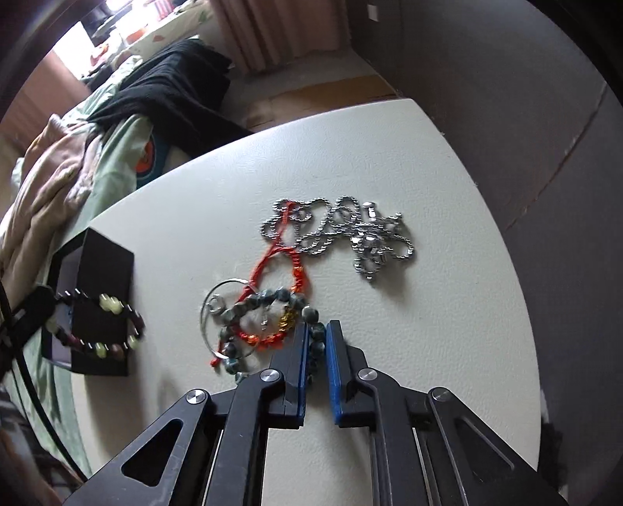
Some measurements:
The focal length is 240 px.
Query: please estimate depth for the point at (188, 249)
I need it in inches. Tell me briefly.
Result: In this image, the depth of the point at (188, 249) is roughly 6 inches.
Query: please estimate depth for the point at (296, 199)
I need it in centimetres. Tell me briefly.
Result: From where the picture was taken, the point at (296, 199) is about 16 centimetres away.
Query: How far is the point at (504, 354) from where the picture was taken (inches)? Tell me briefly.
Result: The point at (504, 354) is at a depth of 4 inches.
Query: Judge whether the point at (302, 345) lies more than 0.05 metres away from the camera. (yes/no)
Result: yes
